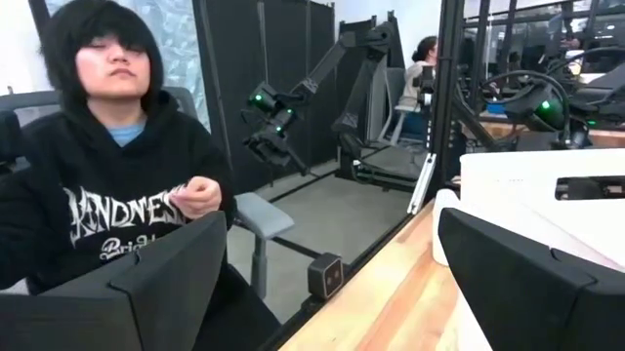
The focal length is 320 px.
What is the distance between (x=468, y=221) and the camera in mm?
98

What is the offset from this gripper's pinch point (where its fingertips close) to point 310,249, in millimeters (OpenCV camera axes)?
(-9, 439, 1868)

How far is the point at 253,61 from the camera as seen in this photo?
8.295 ft

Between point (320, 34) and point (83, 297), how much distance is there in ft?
10.583

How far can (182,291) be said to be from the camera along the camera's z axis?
7.7 cm

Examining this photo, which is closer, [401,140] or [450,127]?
[450,127]

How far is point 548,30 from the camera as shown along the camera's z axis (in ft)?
9.390

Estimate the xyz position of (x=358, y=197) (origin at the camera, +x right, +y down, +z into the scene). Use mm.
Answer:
(417, 189, 2727)

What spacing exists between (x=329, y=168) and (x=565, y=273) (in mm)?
3251

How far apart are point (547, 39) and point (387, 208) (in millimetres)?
2196

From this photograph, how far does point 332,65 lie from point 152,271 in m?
0.778

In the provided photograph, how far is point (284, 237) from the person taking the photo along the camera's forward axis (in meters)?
2.148

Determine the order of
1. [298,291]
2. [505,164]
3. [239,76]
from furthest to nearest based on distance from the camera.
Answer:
[239,76]
[298,291]
[505,164]

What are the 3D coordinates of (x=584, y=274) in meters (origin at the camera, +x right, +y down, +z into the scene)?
(0.057, 0.021, 0.065)

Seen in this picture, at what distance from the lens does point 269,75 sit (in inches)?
104.66

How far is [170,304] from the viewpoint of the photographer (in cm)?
7.2

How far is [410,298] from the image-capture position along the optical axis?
0.433m

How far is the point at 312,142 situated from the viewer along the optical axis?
307.7 centimetres

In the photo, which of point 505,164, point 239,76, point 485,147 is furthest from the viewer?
point 239,76

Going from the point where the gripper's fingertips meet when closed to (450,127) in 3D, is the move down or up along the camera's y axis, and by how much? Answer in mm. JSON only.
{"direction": "up", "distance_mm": 123}

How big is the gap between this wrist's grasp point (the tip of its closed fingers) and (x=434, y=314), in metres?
0.366

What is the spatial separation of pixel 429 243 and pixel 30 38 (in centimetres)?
220.9

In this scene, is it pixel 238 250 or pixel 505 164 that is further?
pixel 238 250

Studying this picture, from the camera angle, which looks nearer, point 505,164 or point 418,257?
point 505,164

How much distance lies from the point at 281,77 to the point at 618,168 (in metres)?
2.626

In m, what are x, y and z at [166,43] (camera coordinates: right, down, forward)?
(-0.904, -0.833, 1.999)

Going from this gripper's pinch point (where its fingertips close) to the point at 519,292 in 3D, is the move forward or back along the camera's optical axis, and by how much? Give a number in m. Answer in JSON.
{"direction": "back", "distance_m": 0.032}
